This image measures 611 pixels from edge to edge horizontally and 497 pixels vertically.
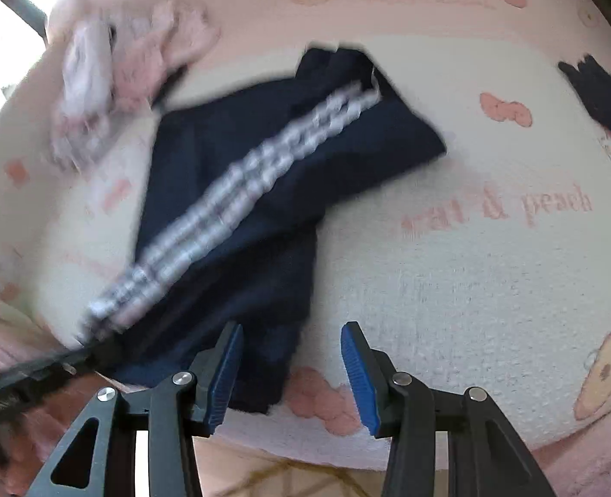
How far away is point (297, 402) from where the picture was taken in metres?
0.119

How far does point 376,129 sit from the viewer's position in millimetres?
134

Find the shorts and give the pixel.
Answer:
(247, 204)

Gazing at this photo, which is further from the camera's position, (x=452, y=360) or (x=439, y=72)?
(x=439, y=72)

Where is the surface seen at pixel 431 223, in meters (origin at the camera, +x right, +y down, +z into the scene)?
(0.068, -0.014, 0.132)

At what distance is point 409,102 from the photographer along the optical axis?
16.5cm

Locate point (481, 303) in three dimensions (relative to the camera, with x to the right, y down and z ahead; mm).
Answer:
(90, 26, 111)

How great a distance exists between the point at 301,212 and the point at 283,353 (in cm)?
7.3

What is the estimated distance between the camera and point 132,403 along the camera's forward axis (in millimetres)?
57

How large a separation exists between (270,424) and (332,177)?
5.34 inches

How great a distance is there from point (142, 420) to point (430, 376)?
120 mm

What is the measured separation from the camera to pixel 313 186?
0.449ft

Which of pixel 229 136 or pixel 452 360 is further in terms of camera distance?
pixel 229 136

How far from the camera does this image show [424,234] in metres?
0.132

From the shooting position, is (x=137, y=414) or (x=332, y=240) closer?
(x=137, y=414)

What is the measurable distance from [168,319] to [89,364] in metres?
0.065

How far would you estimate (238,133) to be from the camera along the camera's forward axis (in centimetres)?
18.5

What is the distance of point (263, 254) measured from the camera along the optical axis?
13.6 centimetres
